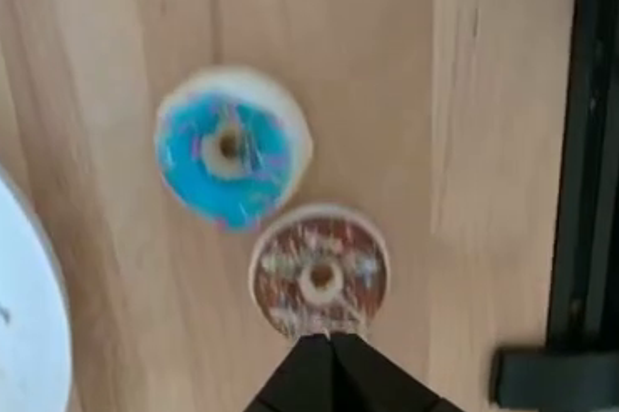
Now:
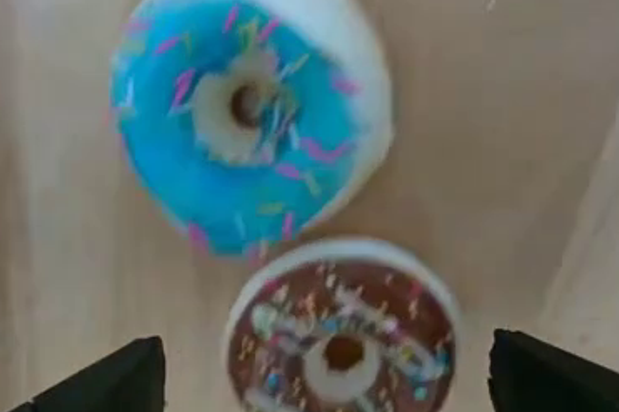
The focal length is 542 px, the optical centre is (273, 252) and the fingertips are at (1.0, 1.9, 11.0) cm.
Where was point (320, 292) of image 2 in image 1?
[296, 238]
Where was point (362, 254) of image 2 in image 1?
[312, 213]
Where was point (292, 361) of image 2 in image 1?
[292, 284]
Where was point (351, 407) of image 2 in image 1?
[333, 304]
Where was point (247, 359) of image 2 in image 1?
[265, 289]
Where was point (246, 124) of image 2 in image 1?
[231, 155]
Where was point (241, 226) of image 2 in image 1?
[243, 211]
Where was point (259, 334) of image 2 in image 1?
[268, 271]
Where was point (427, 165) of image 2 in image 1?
[338, 153]
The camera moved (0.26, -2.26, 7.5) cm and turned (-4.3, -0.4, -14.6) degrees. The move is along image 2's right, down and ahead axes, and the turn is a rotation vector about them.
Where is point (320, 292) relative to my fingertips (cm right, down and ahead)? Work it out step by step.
Same point in image 1: (296, 238)
Lens distortion: small
Corrected for the turn = (296, 238) rotated by (4.3, 0.4, 14.6) degrees = (308, 204)
Disparity in y = 204 - 292 = -88 px
Pixels from centre = 204 - 252 = -48 px
Depth = (focal length * move down - pixels from centre * move ahead) / disparity = (542 * (-2.26) - (-48) * 7.5) / (-88) = (-1224.92 - (-360)) / (-88) = -864.92 / (-88) = 9.8 cm
Right of the camera = (x - centre x) * depth / focal length = (320 - 273) * 9.8 / 542 = 0.8 cm
Down from the camera = (y - centre y) * depth / focal length = (292 - 252) * 9.8 / 542 = 0.7 cm
From the fingertips = (right, down, depth) - fingertips = (0.8, 0.7, 9.8) - (1.0, 1.9, 11.0) = (-0.2, -1.2, -1.2) cm
Between the fingers? maybe
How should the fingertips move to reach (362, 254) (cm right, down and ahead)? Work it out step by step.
Same point in image 1: (312, 213)
Lens distortion: small
Corrected for the turn = (312, 213) rotated by (4.3, 0.4, 14.6) degrees = (330, 184)
Disparity in y = 184 - 254 = -70 px
Pixels from centre = 184 - 252 = -68 px
Depth = (focal length * move down - pixels from centre * move ahead) / disparity = (542 * (-2.26) - (-68) * 7.5) / (-70) = (-1224.92 - (-510)) / (-70) = -714.92 / (-70) = 10.2 cm
Right of the camera = (x - centre x) * depth / focal length = (362 - 273) * 10.2 / 542 = 1.7 cm
Down from the camera = (y - centre y) * depth / focal length = (254 - 252) * 10.2 / 542 = 0.0 cm
From the fingertips = (right, down, depth) - fingertips = (1.7, 0.0, 10.2) - (1.0, 1.9, 11.0) = (0.7, -1.9, -0.8) cm
Between the fingers? no
